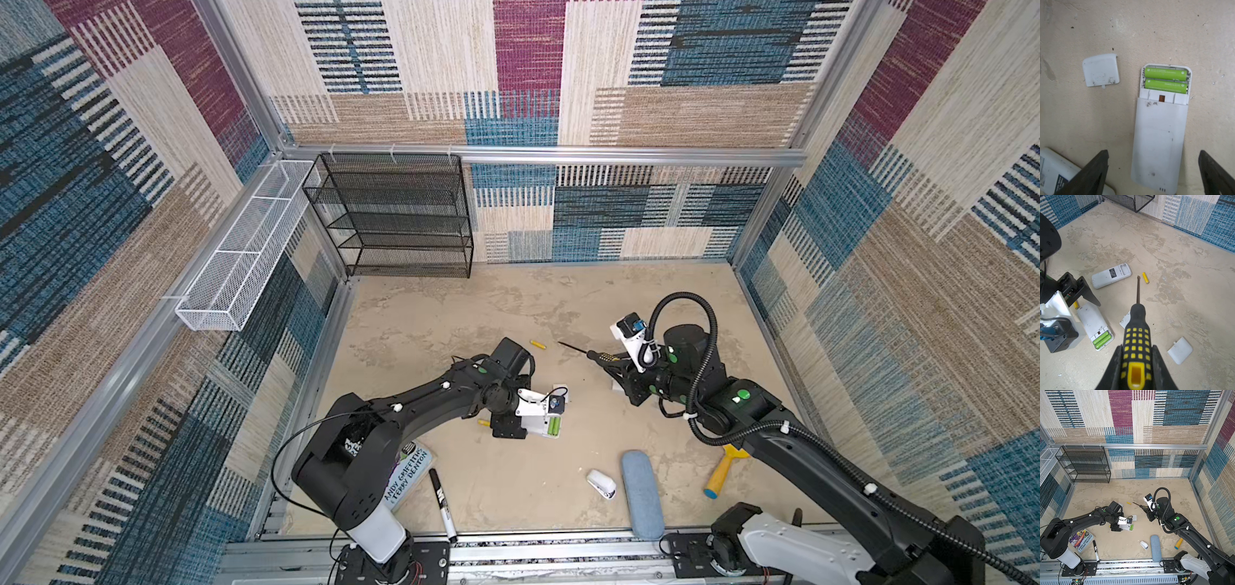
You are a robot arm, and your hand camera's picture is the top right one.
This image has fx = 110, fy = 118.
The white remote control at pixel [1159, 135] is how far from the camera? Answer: ~4.4 inches.
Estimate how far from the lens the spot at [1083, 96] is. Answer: ~6.4 inches.
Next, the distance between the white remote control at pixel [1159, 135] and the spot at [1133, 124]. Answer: ~1.5 inches.
